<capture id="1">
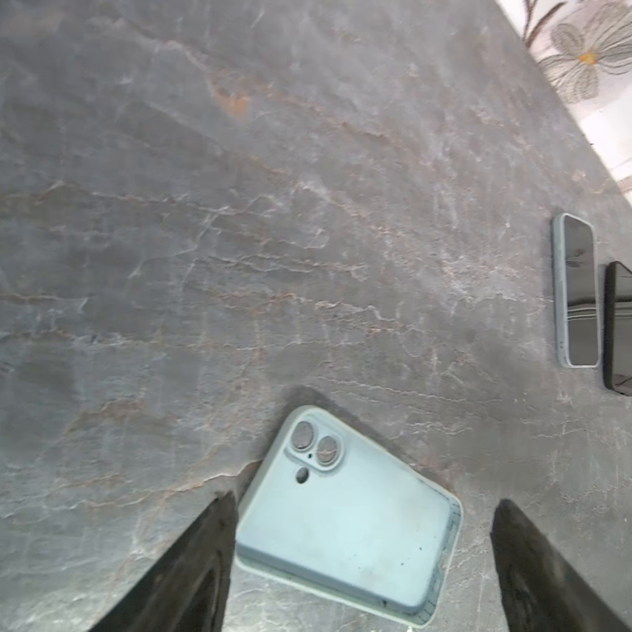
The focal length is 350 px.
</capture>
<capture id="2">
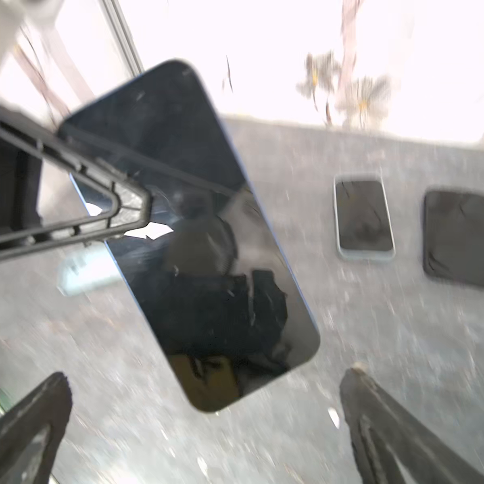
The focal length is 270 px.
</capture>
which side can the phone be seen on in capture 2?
Right
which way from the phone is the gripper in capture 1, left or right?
Left
